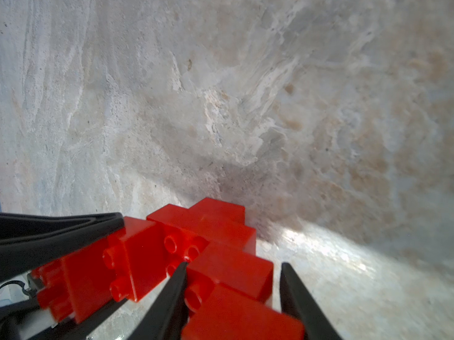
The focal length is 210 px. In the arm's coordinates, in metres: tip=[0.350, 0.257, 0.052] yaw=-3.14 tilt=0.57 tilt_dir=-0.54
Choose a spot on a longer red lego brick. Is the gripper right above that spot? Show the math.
Longer red lego brick: at (226, 266)
Spot straight below the gripper: (271, 232)
Offset right in the image ≈ 0.000 m
Offset up in the image ≈ 0.011 m (as if seen from straight overhead; perspective puts the point's pixel below the landing spot)
Image right, in the arm's axes = (cos(yaw), sin(yaw)) = (cos(-3.14), sin(-3.14)) = (-1.000, -0.002)
Image up, in the arm's axes = (-sin(yaw), cos(yaw)) = (0.002, -1.000)
Move = offset right * image right + offset up * image up = 0.000 * (-1.000, -0.002) + 0.011 * (0.002, -1.000) = (0.000, -0.011) m
Target = tip + move = (0.350, 0.257) + (0.000, -0.011) = (0.350, 0.246) m
Distance to move = sqrt(0.000^2 + (-0.011)^2) = 0.011 m
Lined up (within 0.02 m)? 0.011 < 0.02, so yes
